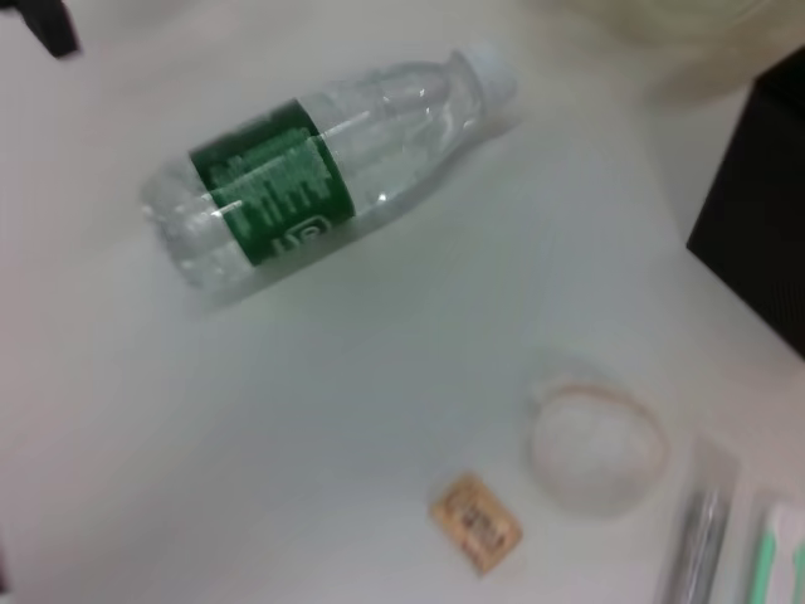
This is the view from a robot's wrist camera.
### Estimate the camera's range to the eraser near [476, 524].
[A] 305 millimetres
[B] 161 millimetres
A

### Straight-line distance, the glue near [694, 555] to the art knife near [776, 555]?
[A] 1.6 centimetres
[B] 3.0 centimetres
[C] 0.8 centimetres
B

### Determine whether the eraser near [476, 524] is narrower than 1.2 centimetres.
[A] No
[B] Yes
A

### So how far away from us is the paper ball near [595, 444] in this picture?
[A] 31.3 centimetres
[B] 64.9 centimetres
A

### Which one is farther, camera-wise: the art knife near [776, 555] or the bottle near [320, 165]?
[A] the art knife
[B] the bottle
B

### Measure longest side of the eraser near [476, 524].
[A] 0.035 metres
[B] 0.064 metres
A

